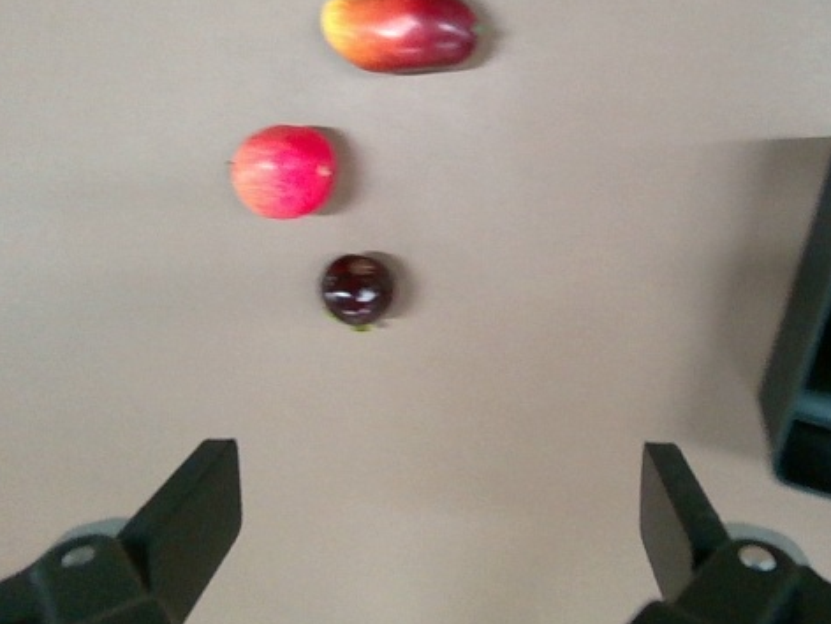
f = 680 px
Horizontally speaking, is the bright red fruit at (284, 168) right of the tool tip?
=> no
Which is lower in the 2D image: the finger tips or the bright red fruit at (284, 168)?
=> the finger tips
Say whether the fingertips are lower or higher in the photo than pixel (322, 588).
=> higher
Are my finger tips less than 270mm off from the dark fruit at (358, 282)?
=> no
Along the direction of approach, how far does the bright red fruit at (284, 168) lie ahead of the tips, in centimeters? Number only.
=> 36.0
